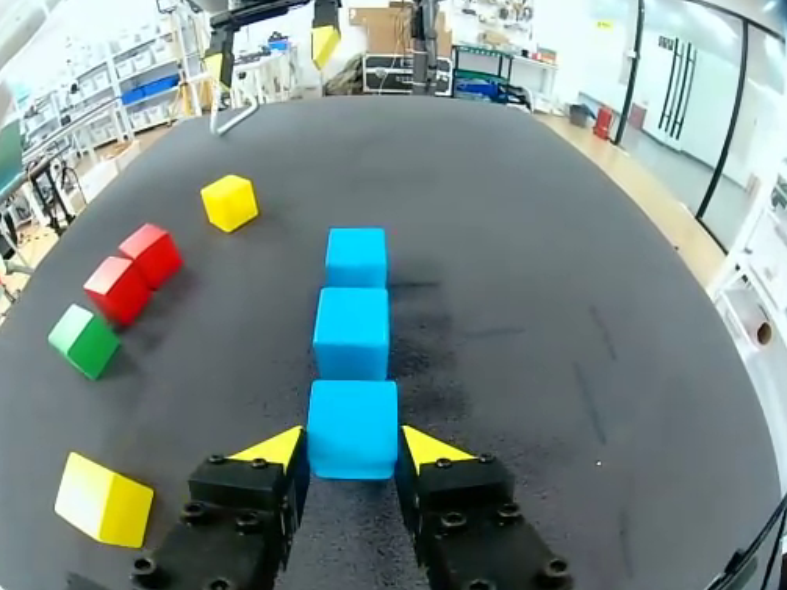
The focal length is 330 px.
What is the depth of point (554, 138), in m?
0.39
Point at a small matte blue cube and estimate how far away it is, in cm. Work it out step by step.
Position in the image: (351, 431)
Endpoints: (305, 430), (398, 430)
Apparent size = 398 - 305 = 93 px
Physical size ≈ 3.1 cm
Distance = focal length · physical size / apparent size = 330 · 3.1 / 93 = 11.0 cm
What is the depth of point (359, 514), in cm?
10.9
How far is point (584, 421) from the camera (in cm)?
12.7
